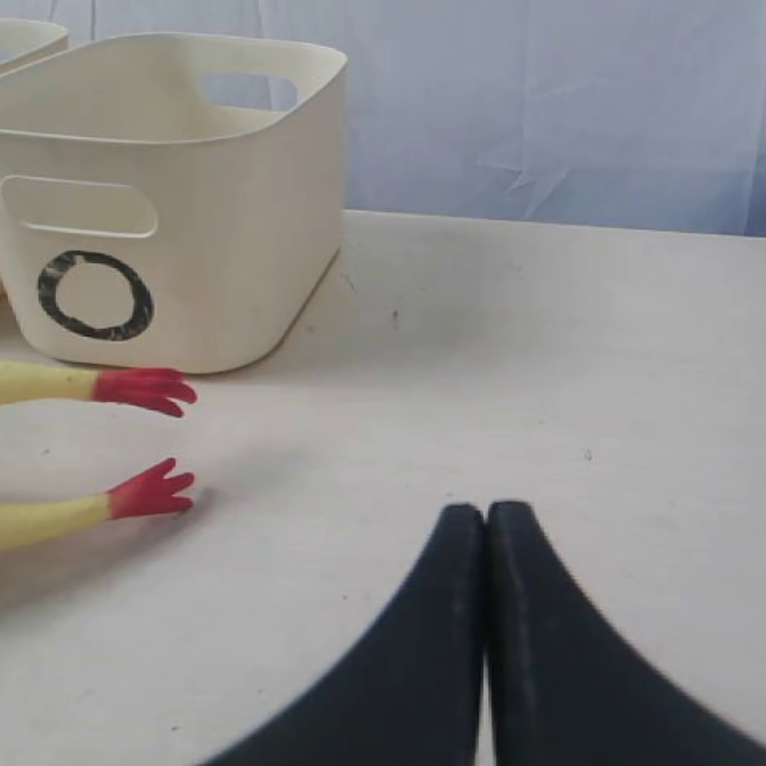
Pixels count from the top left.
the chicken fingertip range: 28.2 cm.
